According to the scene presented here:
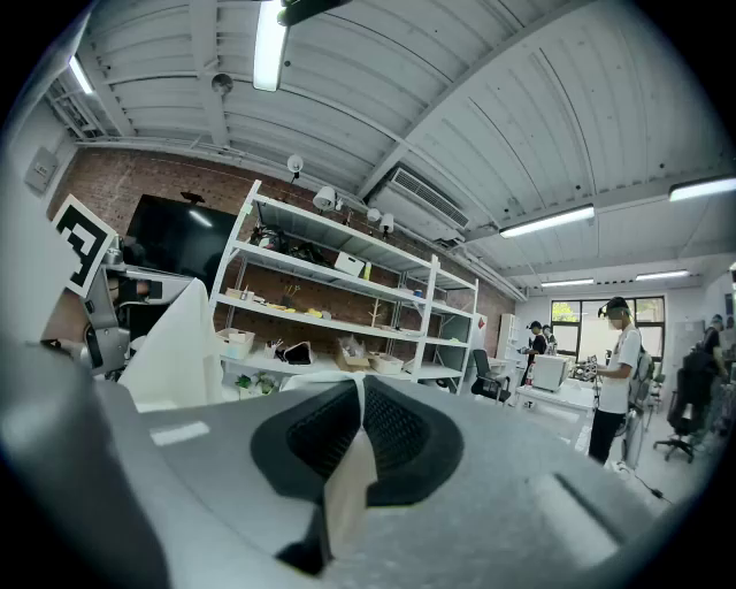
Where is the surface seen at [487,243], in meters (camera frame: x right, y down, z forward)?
(2.223, -0.875, 2.725)

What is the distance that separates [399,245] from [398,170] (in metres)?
1.094

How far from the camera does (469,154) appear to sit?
1.305 metres

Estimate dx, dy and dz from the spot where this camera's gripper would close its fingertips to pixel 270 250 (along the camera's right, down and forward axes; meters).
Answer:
(-0.751, -0.382, 1.166)

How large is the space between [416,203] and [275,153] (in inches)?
75.76

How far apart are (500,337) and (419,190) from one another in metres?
4.302

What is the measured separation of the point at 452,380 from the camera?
217.3 centimetres

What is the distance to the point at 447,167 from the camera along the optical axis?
1.551m

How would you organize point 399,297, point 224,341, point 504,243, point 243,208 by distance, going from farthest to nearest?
point 504,243 > point 399,297 > point 243,208 > point 224,341

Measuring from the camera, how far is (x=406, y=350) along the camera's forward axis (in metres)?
2.466

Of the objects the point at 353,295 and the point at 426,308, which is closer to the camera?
the point at 426,308

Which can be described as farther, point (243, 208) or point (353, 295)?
point (353, 295)

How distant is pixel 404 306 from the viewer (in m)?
2.478

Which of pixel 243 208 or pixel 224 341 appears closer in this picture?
pixel 224 341

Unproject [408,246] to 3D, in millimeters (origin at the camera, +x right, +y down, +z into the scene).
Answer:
(666, -681, 2562)

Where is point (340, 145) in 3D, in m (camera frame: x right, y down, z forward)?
(-0.269, -1.612, 1.574)

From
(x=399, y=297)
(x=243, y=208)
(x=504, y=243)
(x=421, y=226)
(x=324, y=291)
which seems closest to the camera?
(x=243, y=208)

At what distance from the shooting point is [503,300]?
158.39 inches

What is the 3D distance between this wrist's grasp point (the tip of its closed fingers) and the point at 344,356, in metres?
1.461

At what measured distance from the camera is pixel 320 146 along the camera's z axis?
1612 mm

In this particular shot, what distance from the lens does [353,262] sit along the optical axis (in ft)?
4.860

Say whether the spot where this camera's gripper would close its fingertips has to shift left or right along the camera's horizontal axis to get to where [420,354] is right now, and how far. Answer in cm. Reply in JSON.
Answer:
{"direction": "right", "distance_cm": 60.1}

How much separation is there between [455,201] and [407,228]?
2.549 feet

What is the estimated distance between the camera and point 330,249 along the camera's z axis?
200.0cm

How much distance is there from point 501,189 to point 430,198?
0.897m

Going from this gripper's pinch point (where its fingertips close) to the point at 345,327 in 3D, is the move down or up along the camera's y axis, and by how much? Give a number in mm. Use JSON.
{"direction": "down", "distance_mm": 247}

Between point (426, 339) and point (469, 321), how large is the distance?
1.024m
